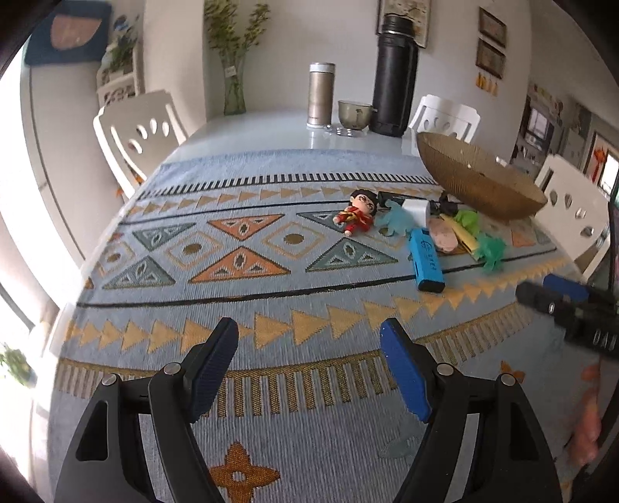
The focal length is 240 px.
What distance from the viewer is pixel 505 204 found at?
0.229 metres

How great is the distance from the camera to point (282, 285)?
0.183 metres

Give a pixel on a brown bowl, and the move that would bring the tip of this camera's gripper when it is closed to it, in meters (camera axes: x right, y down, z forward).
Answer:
(480, 186), offset (0.221, -0.127, 0.103)

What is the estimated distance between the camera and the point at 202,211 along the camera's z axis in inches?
10.07

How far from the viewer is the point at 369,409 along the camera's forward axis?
0.115 m

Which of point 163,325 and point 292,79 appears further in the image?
point 292,79

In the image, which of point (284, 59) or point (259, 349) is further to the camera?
point (284, 59)

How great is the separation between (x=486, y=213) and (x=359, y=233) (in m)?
0.224

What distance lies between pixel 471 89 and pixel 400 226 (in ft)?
4.434

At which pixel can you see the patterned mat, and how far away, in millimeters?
(232,271), 191 millimeters

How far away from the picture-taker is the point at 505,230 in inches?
10.66

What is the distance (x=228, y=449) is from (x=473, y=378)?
12.3cm

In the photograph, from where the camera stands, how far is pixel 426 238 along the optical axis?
0.712 feet

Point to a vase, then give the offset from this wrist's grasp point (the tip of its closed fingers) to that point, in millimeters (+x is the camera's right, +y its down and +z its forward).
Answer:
(234,89), offset (-283, -698, 601)

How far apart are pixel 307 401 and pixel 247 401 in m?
0.035

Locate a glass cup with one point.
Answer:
(354, 114)

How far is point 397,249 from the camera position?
8.71 inches

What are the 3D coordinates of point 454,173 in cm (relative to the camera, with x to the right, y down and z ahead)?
(19.6, -11.2, 25.6)

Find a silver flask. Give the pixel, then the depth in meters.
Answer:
(320,95), 0.527 meters

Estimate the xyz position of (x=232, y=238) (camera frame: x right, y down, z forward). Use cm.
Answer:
(-7.1, -1.9, 22.1)

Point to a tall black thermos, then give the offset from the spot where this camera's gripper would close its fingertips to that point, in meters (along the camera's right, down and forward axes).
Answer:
(395,77), offset (0.236, -0.515, 0.335)

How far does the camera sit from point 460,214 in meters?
0.241

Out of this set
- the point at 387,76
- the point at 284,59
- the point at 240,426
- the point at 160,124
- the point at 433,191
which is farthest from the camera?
the point at 284,59
